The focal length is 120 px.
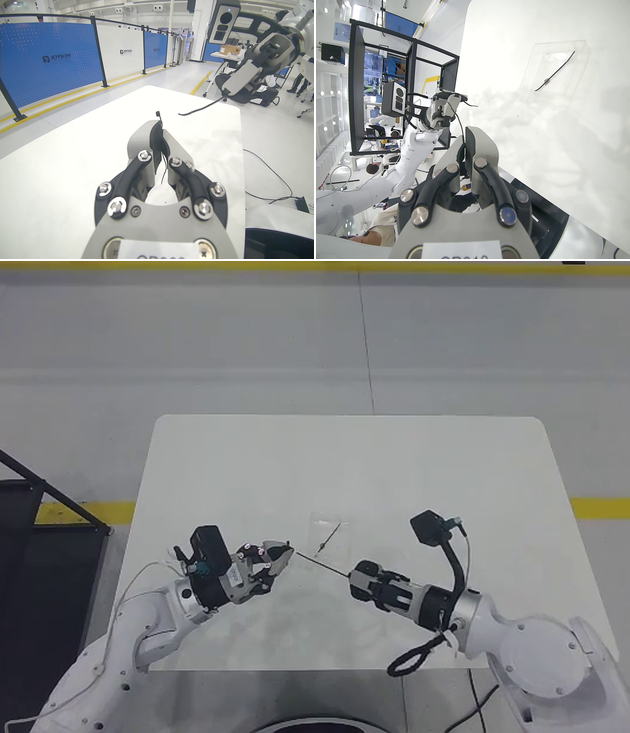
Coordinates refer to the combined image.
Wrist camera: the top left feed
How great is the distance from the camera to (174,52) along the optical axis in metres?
4.334

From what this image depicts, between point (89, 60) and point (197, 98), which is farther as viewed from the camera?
point (89, 60)

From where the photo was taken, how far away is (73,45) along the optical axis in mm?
1615

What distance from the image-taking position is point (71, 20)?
1.562 meters

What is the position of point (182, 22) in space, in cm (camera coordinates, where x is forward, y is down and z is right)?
(437.6, -421.3, 90.8)

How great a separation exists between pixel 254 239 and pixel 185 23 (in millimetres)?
6090

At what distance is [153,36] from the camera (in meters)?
3.160

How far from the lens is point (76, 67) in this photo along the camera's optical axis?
177.3 cm

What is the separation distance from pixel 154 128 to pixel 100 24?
2.823 m

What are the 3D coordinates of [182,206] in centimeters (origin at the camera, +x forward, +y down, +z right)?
(6.3, 4.2, 1.3)

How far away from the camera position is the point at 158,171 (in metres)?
0.301

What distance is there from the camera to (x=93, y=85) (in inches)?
89.51

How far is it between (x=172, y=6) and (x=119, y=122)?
566.4cm

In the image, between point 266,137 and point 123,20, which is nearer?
point 266,137

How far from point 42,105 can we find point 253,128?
3.006 meters

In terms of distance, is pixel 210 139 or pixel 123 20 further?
pixel 123 20

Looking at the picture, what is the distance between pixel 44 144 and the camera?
33.8cm

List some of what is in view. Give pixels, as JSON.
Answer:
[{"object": "black strap", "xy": [202, 108]}]
